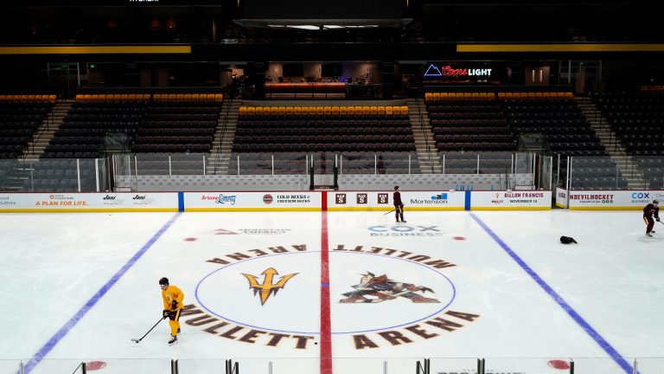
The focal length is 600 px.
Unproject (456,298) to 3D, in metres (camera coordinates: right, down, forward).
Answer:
(2.56, 2.29, 12.46)

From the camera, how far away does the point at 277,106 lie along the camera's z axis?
3297 cm

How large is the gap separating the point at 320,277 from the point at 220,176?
36.0 feet

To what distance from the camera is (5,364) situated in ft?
21.9

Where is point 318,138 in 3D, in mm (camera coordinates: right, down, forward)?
(-639, -2288, 28844)

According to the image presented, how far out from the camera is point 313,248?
1678cm

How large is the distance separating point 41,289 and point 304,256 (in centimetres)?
624

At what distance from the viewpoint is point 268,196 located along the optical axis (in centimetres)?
2267

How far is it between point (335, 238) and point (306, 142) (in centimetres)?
1116

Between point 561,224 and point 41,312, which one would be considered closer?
point 41,312

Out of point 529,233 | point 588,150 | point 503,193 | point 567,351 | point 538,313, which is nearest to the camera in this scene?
point 567,351

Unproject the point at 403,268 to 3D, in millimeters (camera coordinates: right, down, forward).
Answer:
(1722, 1972, 14602)

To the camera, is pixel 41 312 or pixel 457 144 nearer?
pixel 41 312

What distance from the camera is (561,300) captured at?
12.3m

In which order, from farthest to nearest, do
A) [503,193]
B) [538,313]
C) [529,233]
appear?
1. [503,193]
2. [529,233]
3. [538,313]

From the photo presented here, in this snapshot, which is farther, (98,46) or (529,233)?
(98,46)

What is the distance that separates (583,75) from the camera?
37.5 m

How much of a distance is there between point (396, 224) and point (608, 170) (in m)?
9.08

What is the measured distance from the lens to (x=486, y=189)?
24.3 m

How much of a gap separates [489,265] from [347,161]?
32.4 ft

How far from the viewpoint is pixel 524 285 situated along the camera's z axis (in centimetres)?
1337

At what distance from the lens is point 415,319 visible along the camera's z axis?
36.6ft

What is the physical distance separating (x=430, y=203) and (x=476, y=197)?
1.77m
